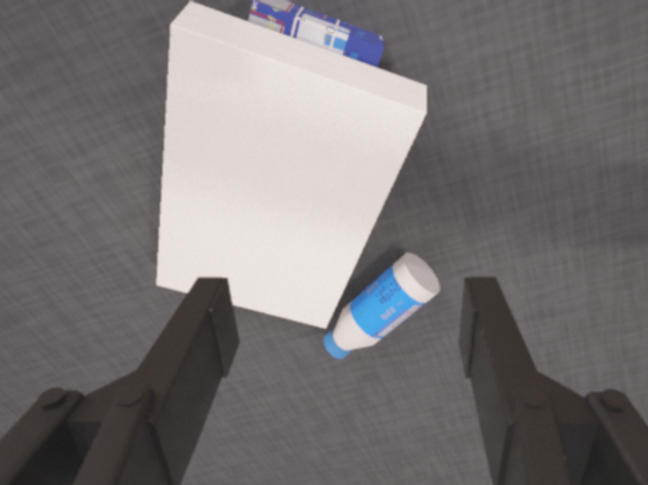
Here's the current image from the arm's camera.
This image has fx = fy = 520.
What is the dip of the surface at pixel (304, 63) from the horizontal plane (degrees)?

77°

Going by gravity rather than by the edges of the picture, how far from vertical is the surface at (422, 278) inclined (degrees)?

1°

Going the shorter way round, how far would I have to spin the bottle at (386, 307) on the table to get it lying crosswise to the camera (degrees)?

51°

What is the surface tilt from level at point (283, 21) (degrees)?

1°

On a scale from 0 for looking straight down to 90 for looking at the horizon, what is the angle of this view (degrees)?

34°

